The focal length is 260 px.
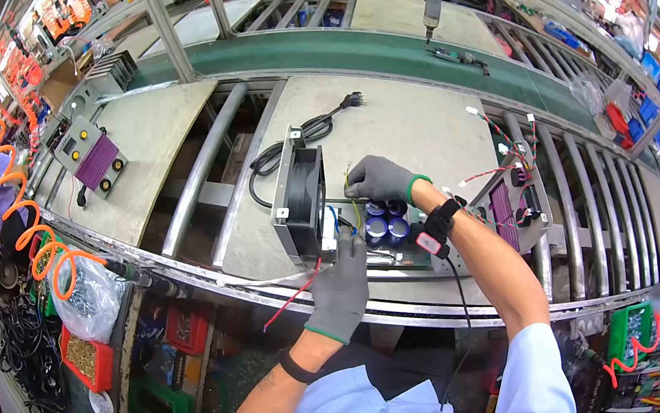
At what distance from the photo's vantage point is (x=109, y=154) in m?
0.532

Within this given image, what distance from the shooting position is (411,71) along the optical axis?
719 mm

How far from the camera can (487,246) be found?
28.0 centimetres

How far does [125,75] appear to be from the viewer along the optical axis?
83.4 cm

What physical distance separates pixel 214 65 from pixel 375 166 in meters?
0.814

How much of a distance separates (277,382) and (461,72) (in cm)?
97.4

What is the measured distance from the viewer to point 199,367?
2.313 feet

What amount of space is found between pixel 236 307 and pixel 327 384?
0.630m

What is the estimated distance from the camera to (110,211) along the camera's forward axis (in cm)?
55.7

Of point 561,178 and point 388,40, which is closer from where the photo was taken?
point 561,178

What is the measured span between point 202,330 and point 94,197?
22.95 inches

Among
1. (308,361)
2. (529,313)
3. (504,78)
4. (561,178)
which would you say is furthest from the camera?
(504,78)

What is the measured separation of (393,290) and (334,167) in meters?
0.281

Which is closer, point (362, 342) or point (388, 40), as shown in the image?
point (362, 342)

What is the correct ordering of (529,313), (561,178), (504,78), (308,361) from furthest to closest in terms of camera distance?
(504,78) → (561,178) → (308,361) → (529,313)

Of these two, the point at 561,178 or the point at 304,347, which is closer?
the point at 304,347

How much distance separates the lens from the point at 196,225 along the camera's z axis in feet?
3.377

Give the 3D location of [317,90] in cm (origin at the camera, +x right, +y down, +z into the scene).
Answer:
(-3.4, -32.2, 67.3)

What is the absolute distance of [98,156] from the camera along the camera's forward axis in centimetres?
49.7

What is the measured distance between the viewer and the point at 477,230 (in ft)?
0.969

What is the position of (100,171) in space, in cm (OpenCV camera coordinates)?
(-65.6, -9.9, 51.8)

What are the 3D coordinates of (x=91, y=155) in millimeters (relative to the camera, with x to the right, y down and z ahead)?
(-661, -140, 478)

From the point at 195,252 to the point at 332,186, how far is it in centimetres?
75.1
